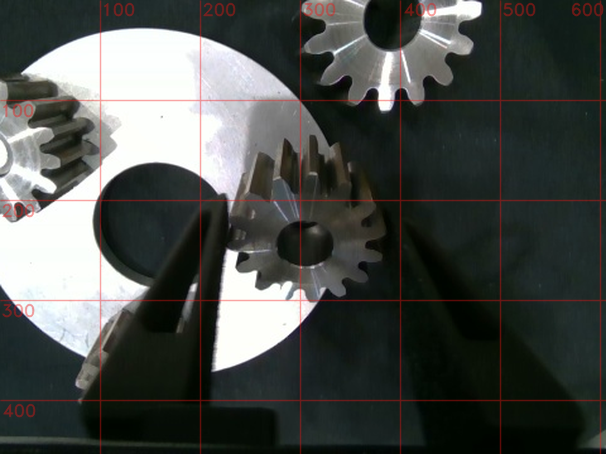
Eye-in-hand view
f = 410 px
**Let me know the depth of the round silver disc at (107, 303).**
0.159 m

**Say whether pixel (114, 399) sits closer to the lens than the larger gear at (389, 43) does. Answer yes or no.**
yes

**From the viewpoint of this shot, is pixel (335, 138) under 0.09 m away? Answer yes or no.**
no

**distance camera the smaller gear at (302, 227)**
0.114 m

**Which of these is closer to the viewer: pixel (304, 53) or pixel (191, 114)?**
pixel (304, 53)

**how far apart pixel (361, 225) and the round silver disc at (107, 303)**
0.110 m

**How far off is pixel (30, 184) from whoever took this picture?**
0.112 m

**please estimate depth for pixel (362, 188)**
0.112 m

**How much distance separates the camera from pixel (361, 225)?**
0.110 m

